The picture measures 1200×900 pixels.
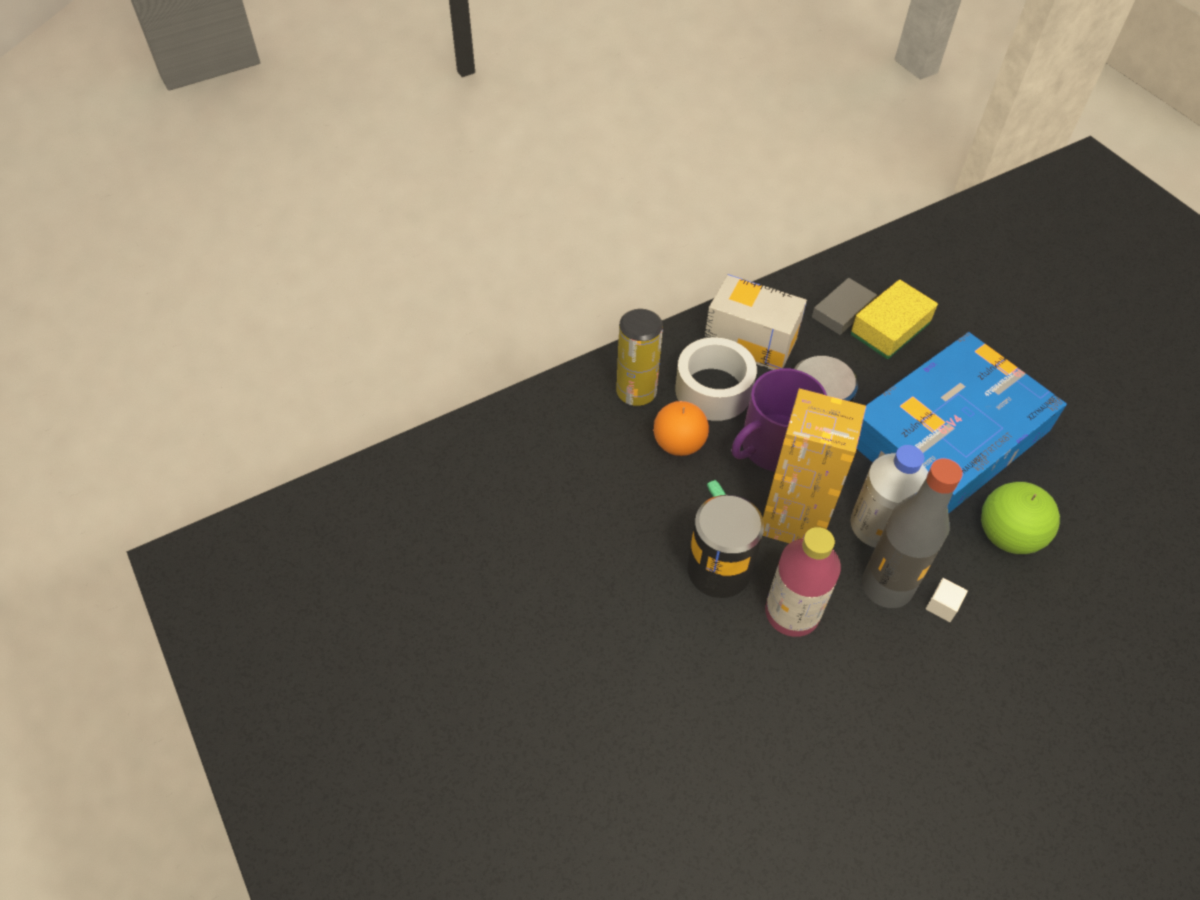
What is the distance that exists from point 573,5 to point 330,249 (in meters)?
1.341

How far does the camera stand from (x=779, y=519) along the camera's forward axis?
115.1 cm

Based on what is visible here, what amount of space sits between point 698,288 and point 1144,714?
1.687 metres

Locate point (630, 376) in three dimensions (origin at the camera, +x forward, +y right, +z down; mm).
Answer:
(1253, 38, -92)

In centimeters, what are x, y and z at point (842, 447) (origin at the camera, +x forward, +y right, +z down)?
(101.7, 24.7, -0.3)

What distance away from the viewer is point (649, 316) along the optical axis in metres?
1.213

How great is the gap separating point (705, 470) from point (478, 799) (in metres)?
0.478

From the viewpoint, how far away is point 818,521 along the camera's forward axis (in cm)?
112.9

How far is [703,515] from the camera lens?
1075 mm

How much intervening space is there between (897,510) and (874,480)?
0.083 metres

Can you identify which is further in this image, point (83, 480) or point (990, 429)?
point (83, 480)

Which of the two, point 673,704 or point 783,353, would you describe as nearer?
point 673,704

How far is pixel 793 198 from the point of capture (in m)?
2.776

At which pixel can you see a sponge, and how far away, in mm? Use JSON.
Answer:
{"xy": [893, 319], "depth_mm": 1345}

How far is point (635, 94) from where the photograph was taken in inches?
120.04

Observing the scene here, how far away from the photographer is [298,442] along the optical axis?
2262 millimetres

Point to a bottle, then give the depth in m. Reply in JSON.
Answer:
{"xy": [912, 538], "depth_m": 1.022}

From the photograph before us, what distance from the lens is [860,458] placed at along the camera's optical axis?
49.52 inches
